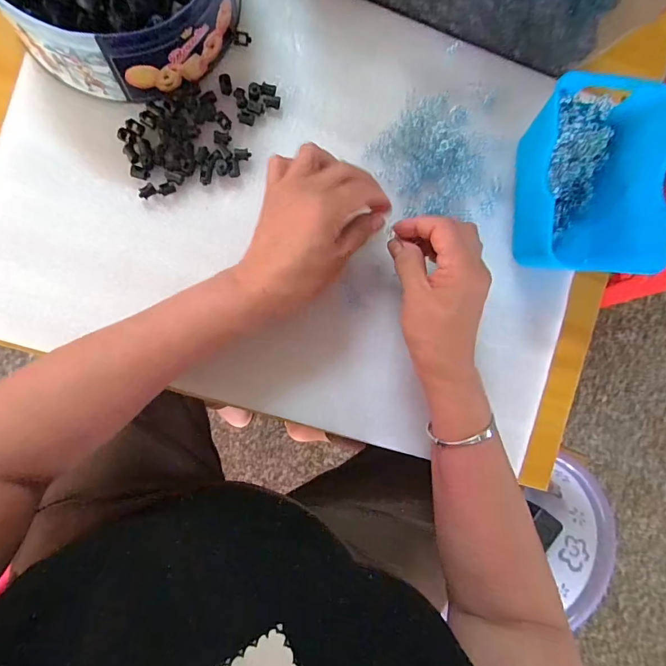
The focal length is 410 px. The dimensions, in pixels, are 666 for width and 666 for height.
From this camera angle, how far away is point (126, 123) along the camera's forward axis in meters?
0.34

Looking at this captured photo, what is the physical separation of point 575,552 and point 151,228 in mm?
769

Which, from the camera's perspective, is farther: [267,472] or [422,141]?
[267,472]

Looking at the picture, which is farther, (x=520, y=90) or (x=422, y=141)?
(x=520, y=90)

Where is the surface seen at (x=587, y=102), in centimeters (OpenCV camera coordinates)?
(20.6, -18.7, 37.0)

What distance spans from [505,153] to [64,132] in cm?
38.3

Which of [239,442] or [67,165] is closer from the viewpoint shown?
[67,165]

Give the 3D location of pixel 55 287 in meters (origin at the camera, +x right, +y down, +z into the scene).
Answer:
(-0.233, -0.037, 0.328)

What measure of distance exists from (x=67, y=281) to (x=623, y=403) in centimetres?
111.0

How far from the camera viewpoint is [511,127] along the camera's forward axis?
410 mm

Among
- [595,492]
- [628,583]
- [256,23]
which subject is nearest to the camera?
[256,23]

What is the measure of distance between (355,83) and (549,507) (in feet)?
2.31

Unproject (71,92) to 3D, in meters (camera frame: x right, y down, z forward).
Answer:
(-0.215, -0.195, 0.331)

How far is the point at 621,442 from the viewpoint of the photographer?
3.228ft

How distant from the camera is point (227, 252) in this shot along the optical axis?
1.169 feet

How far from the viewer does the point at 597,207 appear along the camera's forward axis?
40.4 centimetres

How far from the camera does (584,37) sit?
390 millimetres

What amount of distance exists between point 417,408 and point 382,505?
0.14 m

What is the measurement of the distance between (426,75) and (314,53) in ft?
0.34

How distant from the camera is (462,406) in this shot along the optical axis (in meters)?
0.33

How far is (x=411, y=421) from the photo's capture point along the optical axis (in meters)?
0.38

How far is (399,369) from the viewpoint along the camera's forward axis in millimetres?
386

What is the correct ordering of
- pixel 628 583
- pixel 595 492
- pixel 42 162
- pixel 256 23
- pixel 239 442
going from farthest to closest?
pixel 628 583 > pixel 239 442 > pixel 595 492 > pixel 256 23 > pixel 42 162
